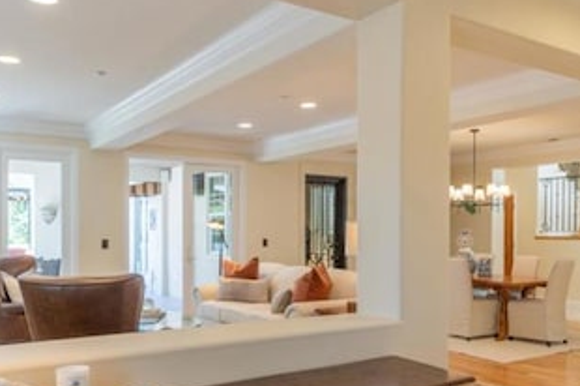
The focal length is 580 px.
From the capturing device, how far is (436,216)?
102 inches

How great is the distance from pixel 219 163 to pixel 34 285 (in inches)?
194

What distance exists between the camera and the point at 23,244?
677 centimetres

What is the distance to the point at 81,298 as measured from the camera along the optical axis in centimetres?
320

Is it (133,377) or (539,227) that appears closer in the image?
(133,377)

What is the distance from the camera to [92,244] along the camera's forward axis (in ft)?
23.1

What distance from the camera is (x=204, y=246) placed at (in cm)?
838

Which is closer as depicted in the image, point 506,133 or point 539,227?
point 506,133

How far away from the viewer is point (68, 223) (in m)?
6.94

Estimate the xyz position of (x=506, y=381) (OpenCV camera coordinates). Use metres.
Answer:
(1.78, 1.56, 4.64)

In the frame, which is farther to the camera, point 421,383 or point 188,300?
point 188,300

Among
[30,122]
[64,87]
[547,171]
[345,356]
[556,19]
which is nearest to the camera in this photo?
[345,356]

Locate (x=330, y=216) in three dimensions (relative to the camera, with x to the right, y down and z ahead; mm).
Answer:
(651, 403, 9339)

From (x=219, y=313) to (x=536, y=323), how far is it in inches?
135

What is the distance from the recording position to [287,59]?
351 centimetres

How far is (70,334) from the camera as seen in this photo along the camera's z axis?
10.7 ft

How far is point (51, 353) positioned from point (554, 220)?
29.5ft

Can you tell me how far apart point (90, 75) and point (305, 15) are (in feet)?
7.53

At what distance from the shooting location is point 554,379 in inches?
185

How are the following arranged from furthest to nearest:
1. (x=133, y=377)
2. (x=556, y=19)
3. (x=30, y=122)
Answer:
(x=30, y=122), (x=556, y=19), (x=133, y=377)

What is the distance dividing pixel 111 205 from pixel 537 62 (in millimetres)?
5353

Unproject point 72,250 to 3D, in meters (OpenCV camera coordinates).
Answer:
(-2.62, 0.70, 6.91)

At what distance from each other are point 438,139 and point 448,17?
0.56m
